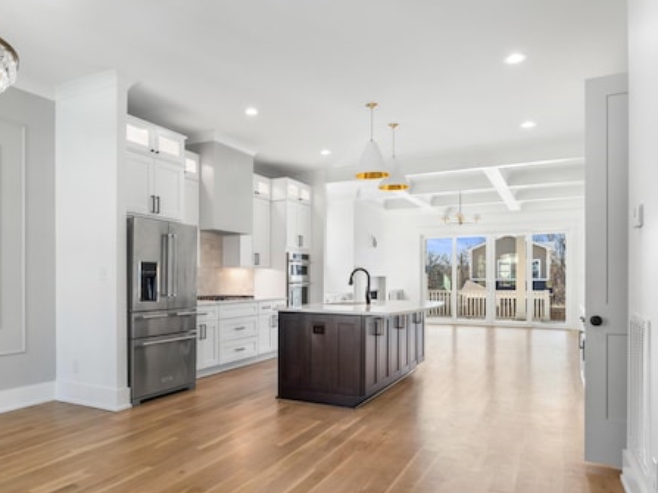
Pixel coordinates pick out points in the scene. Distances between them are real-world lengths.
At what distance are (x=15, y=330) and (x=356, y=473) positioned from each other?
10.9ft

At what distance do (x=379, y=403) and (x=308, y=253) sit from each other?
392cm

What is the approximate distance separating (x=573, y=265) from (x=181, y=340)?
9.78m

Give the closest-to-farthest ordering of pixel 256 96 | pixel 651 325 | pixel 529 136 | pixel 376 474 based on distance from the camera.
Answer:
pixel 651 325, pixel 376 474, pixel 256 96, pixel 529 136

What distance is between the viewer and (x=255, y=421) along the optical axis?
3.93 m

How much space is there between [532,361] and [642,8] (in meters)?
5.55

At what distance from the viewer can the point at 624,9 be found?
3640mm

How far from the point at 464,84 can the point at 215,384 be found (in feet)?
12.9

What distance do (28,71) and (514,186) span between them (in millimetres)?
7333

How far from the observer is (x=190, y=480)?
9.00ft

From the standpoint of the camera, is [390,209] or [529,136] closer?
[529,136]

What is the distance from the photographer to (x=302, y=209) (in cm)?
802

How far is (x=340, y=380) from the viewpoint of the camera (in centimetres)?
447

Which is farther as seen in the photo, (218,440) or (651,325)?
(218,440)

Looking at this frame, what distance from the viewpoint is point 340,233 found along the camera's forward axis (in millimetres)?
10772

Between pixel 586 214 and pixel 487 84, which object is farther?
pixel 487 84

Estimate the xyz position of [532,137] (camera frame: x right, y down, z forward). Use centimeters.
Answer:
(257, -138, 674)

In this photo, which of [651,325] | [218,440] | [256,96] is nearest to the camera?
[651,325]

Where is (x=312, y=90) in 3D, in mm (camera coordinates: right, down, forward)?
(-169, -1494, 4904)

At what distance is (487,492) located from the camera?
9.00 ft

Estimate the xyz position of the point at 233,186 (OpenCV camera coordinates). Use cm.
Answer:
(-126, -78, 649)

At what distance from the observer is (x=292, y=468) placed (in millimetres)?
2968

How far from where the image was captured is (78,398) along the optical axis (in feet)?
14.5
